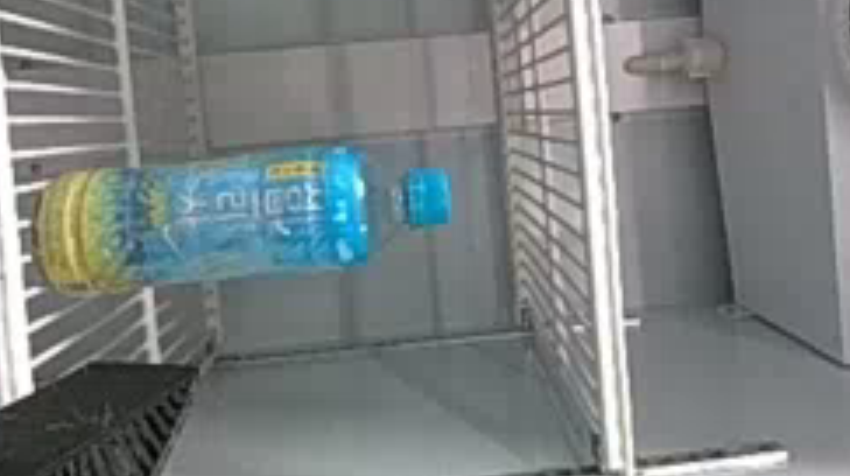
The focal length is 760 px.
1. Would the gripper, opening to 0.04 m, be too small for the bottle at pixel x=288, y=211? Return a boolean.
True
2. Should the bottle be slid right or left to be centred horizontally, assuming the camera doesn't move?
Right.
